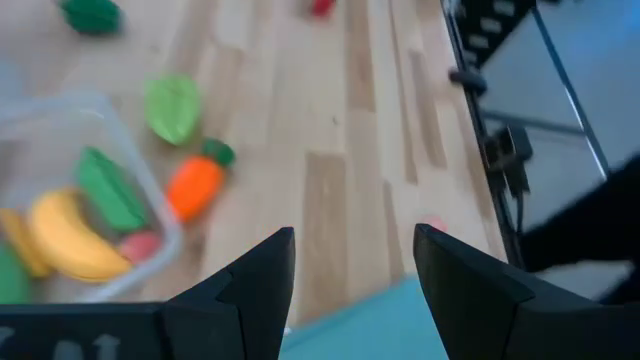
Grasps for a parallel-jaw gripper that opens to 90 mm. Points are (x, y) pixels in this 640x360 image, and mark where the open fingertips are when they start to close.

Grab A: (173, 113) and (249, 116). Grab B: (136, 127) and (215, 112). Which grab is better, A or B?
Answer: B

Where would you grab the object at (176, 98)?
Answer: [[139, 120], [212, 119]]

